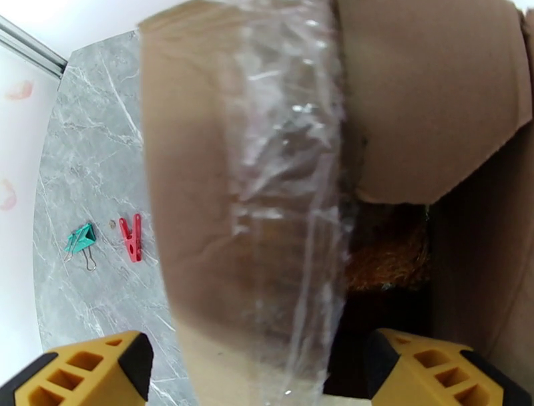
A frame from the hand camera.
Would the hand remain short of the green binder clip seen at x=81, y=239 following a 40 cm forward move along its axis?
No.

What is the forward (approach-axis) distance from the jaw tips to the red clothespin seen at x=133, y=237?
195 mm in the pointing direction.

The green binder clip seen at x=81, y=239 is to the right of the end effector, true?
No.

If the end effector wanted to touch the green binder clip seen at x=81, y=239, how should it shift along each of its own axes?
Move the gripper 238 mm to the left, 94 mm down and 203 mm forward.

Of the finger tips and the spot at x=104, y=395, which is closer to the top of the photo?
The finger tips are nearer the top of the photo than the spot at x=104, y=395.

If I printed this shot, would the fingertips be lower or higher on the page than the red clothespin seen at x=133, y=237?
In the shot, the fingertips appear lower than the red clothespin seen at x=133, y=237.

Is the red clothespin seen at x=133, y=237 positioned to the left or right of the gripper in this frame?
Left for the red clothespin seen at x=133, y=237.

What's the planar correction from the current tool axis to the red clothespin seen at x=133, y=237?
The in-plane displacement from the gripper axis to the red clothespin seen at x=133, y=237 amounts to 149 mm to the left and 83 mm down.

